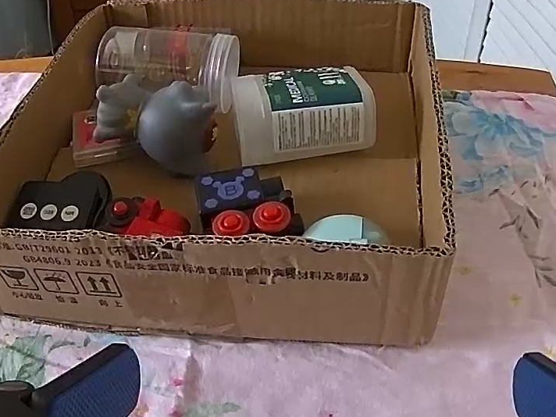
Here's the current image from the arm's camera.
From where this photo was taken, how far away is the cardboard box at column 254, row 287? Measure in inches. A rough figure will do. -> 10 inches
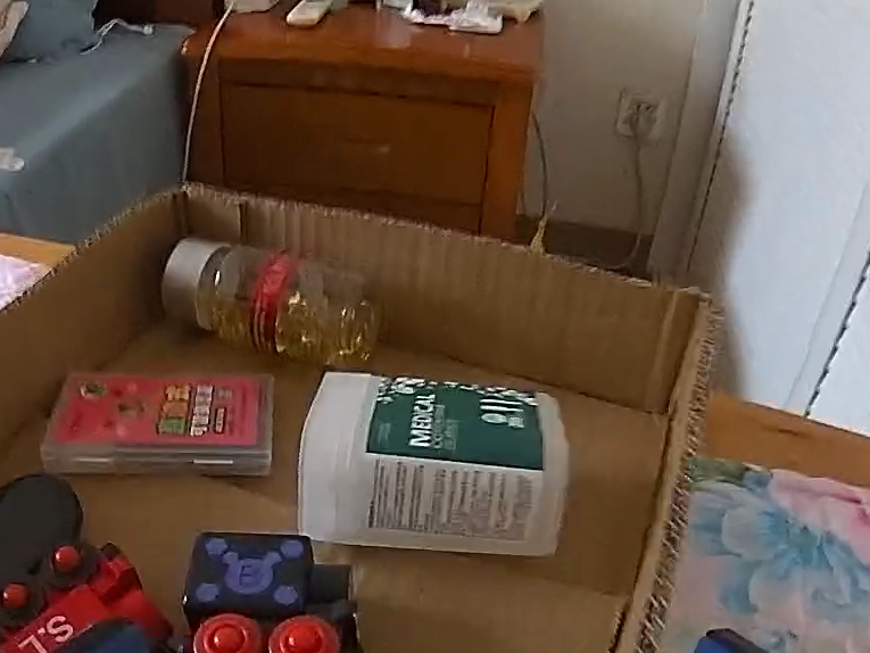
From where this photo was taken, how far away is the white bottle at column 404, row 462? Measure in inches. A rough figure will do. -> 10 inches
